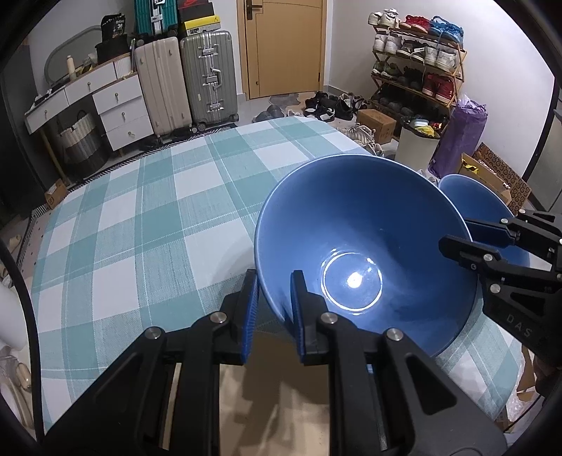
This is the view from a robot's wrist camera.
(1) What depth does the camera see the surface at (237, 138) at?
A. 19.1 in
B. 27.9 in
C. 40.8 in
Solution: A
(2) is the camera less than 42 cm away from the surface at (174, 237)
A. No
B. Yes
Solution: B
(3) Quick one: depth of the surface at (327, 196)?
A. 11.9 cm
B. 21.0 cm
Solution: B
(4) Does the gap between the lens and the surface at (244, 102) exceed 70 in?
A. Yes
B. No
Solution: A
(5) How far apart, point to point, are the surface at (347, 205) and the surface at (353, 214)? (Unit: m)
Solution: 0.013 m
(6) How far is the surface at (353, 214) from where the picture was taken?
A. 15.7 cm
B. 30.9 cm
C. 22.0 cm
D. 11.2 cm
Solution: C
